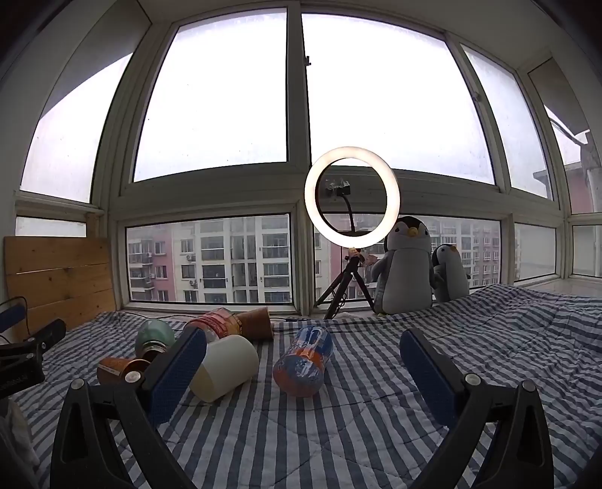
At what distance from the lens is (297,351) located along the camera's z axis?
0.279 metres

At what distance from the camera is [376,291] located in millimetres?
647

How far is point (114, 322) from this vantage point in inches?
18.79

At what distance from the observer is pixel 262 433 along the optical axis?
193 mm

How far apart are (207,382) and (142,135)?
894 mm

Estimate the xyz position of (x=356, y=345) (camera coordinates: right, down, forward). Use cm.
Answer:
(10.6, 16.1, 41.8)

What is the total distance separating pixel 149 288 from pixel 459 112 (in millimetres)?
1471

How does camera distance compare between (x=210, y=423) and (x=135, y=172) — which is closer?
(x=210, y=423)

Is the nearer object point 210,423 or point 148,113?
point 210,423

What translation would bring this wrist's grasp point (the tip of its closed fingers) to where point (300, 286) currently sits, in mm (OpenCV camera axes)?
(-6, 36, 549)

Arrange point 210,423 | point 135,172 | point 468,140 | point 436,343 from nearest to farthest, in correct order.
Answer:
point 210,423, point 436,343, point 135,172, point 468,140

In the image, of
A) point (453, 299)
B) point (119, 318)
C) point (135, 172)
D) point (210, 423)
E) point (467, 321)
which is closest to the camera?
point (210, 423)

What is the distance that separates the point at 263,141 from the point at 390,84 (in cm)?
57.8

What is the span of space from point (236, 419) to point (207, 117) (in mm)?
839

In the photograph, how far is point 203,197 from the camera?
0.637 meters

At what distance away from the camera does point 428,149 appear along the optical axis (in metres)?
0.702

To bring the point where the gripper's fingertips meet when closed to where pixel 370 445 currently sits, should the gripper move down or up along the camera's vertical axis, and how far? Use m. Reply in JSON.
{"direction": "down", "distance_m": 0.141}

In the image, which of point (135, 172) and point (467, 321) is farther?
point (135, 172)

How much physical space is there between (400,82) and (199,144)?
0.818 m

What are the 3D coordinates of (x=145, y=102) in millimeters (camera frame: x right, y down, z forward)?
(-626, -635, 606)

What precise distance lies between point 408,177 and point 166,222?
0.826m

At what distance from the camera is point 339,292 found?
0.578 m

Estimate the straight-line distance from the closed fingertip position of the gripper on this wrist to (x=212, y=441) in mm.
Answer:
178

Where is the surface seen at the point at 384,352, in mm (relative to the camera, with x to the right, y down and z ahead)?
(147, 161, 372)

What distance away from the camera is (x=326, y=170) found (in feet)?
1.846

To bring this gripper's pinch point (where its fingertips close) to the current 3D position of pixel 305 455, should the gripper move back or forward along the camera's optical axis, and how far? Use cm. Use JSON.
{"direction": "forward", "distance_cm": 3.1}

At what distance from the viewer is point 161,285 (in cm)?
71.4
